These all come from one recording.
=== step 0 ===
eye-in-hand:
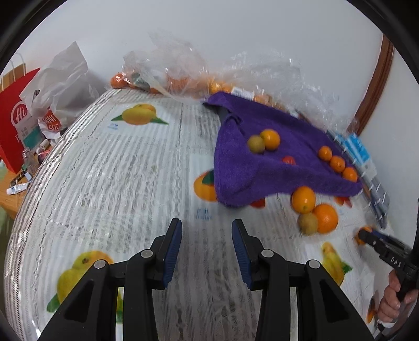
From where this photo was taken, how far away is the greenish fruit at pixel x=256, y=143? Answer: 203 mm
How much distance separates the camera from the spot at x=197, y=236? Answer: 127 mm
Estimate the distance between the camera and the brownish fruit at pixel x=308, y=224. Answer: 144 mm
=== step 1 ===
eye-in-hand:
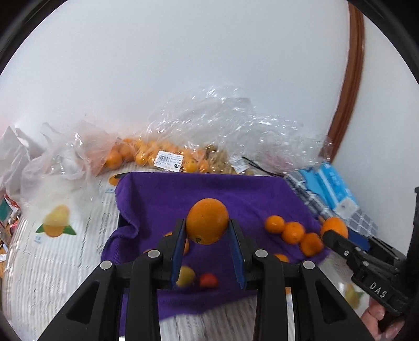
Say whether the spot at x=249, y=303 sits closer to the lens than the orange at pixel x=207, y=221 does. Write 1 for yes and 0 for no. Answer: 0
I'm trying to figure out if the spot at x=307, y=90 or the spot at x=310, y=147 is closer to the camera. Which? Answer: The spot at x=307, y=90
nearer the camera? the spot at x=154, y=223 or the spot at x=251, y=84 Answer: The spot at x=154, y=223
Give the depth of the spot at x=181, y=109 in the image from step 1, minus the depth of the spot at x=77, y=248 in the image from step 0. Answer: 265 mm
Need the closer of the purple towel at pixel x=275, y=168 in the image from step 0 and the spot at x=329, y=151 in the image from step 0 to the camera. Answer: The purple towel at pixel x=275, y=168 in the image from step 0
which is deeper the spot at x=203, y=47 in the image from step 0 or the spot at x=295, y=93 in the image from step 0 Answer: The spot at x=295, y=93 in the image from step 0
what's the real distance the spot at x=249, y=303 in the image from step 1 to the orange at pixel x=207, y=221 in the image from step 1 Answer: 146 mm
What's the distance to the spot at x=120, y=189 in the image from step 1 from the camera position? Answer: 225 mm
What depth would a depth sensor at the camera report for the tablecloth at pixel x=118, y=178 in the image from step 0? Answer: 141 mm
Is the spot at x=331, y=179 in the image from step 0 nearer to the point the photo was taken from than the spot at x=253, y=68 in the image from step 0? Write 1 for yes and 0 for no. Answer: 1
